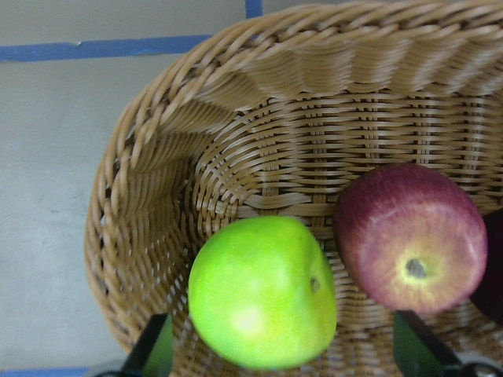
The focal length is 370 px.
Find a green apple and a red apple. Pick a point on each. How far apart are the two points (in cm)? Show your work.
Green apple: at (281, 304), depth ≈ 18.0 cm
Red apple: at (409, 229), depth ≈ 17.0 cm
Offset in the image plane ≈ 7.0 cm
Depth offset = 18.0 - 17.0 = 1.0 cm
Total distance = √(offset in the image plane² + depth offset²) = √(7.0² + 1.0²) = 7.1 cm
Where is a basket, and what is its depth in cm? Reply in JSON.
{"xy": [302, 97], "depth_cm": 21.7}
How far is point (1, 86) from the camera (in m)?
0.227
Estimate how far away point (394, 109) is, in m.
0.222
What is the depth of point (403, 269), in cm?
17.5
